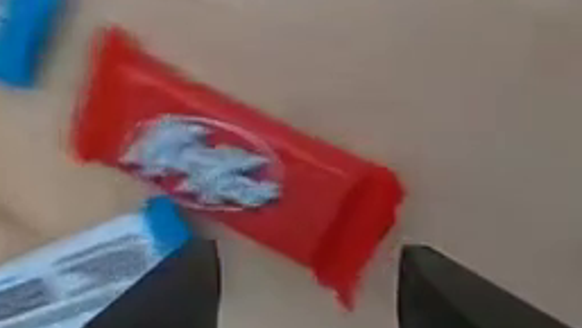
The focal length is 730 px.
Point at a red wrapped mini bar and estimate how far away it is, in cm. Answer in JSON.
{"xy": [232, 164], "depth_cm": 18.5}
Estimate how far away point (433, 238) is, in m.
0.186
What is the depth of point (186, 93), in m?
0.186
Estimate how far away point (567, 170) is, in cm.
17.2
